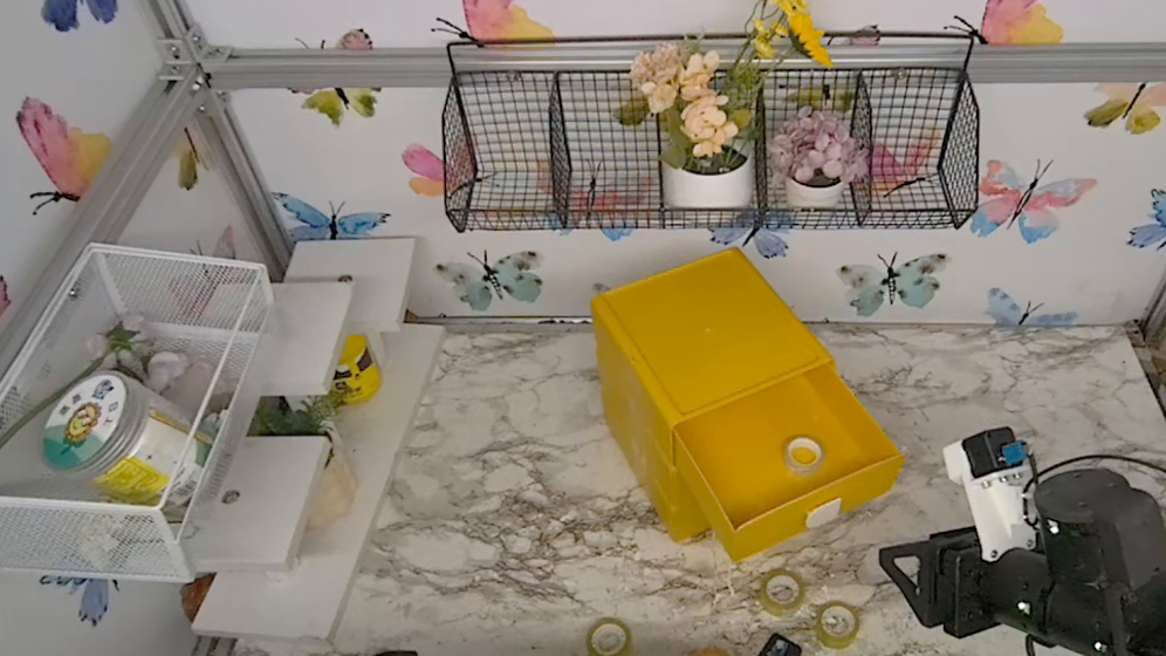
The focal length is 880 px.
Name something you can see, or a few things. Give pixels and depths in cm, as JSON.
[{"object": "clear tape roll bottom", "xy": [804, 453], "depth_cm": 90.0}, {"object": "yellow three-drawer cabinet", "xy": [732, 414], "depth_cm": 85.5}, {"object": "green lid jar", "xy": [107, 422], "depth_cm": 64.0}, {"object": "white stepped shelf", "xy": [297, 512], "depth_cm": 85.5}, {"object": "yellow artificial flower stem", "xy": [782, 9], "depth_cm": 83.0}, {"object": "yellow toy figure", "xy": [359, 376], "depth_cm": 109.4}]
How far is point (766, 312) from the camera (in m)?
0.947
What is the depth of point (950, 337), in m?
1.229
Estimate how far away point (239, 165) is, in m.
1.040
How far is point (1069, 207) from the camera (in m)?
1.132
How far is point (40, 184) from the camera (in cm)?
78.4
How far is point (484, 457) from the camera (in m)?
1.095
